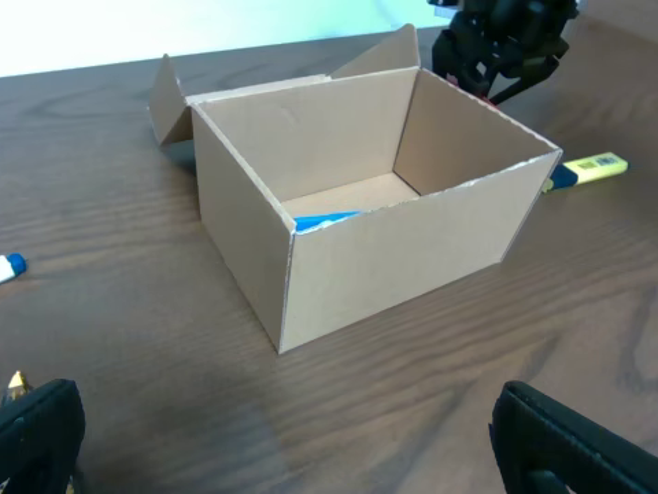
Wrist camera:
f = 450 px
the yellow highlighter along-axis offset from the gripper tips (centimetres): 33.4
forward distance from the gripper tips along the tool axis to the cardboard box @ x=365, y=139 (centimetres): 31.0
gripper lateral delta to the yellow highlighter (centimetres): 28.3 to the right
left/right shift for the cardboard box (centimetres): 6.9 to the right
